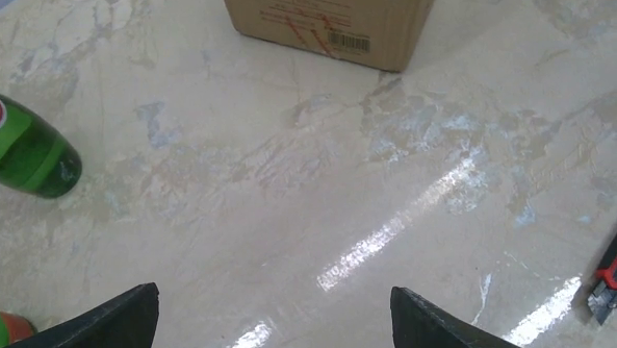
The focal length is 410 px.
Should someone who says the red-and-black utility knife near (606, 297) appears left of the gripper in the wrist camera view be corrected?
yes
If the gripper's shell got scuffed by the red-and-black utility knife near (606, 297), which side, left or right in the camera's view, would the scuff most likely be on?
right
